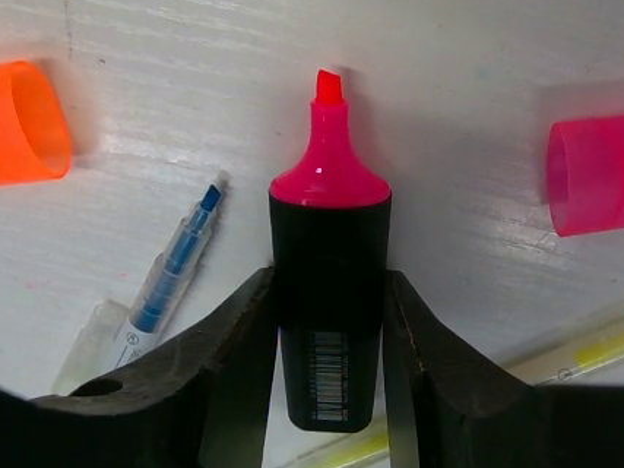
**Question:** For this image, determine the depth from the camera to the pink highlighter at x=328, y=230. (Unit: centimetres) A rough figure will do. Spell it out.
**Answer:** Thirteen centimetres.

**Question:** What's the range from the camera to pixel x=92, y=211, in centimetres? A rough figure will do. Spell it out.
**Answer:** Fifteen centimetres.

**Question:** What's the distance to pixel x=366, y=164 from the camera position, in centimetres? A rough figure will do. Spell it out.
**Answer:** Thirteen centimetres.

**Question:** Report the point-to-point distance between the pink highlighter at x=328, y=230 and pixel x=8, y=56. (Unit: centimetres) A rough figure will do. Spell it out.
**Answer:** Eight centimetres.

